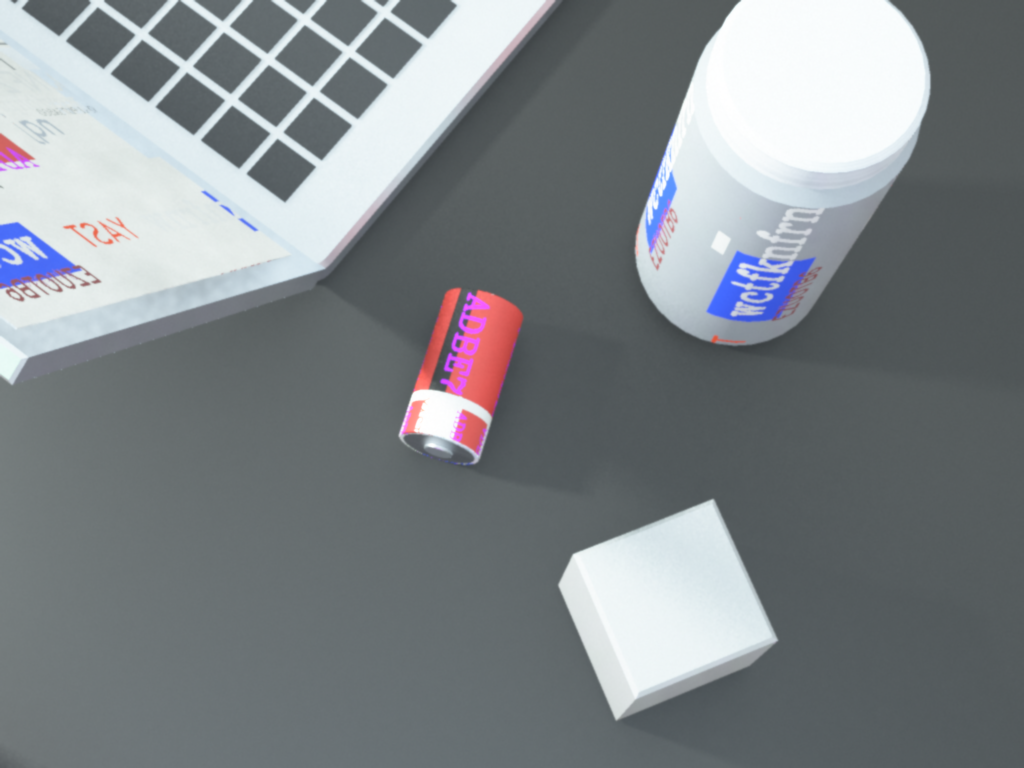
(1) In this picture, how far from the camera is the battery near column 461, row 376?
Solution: about 0.610 m
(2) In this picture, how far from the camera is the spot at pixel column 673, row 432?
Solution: about 0.637 m
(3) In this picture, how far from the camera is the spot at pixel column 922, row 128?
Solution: about 0.678 m
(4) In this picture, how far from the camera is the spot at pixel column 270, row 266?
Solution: about 0.604 m
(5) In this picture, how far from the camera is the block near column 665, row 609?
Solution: about 0.572 m
